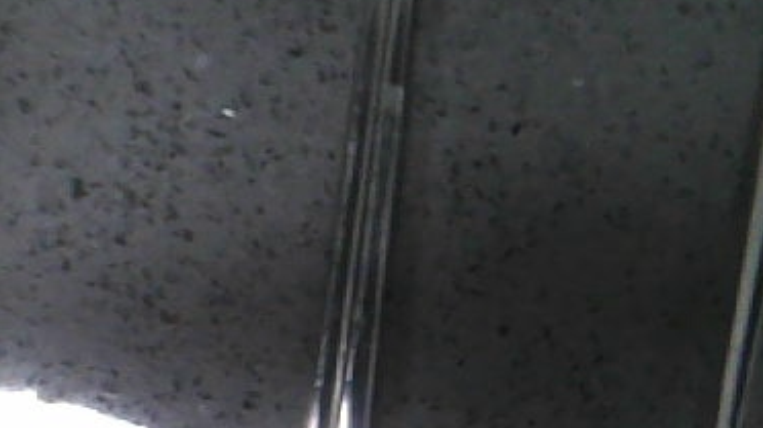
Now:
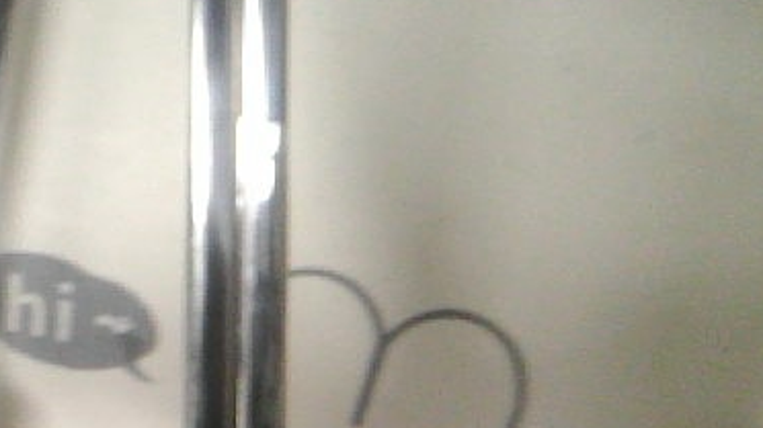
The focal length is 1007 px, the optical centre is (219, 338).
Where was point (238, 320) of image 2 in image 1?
out of view
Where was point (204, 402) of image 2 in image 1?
out of view
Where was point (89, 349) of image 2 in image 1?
out of view
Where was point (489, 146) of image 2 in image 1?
out of view
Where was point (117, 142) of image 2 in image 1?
out of view
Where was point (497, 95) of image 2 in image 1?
out of view
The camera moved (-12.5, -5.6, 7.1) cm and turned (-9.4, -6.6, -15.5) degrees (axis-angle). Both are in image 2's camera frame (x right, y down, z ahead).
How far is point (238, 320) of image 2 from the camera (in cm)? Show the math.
Match in image 1: out of view, so can't triangulate
Depth by eye ≈ 11.6 cm
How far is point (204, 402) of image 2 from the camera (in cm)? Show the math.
Match in image 1: out of view, so can't triangulate
Depth by eye ≈ 11.9 cm
